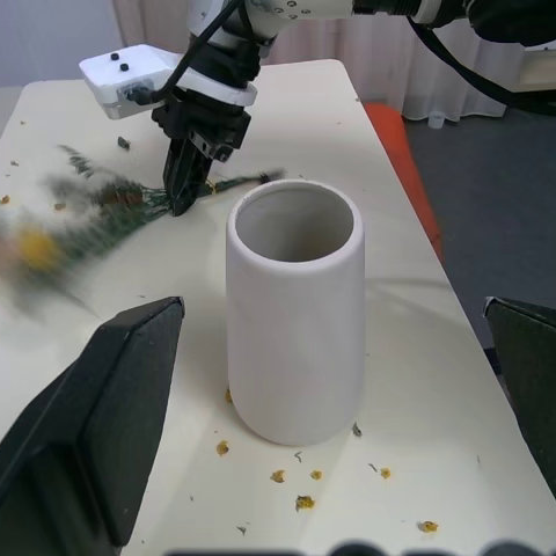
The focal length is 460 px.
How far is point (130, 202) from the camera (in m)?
0.404
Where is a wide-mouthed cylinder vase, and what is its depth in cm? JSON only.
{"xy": [294, 314], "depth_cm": 18.7}
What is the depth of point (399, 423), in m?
0.269
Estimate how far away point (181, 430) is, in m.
0.269
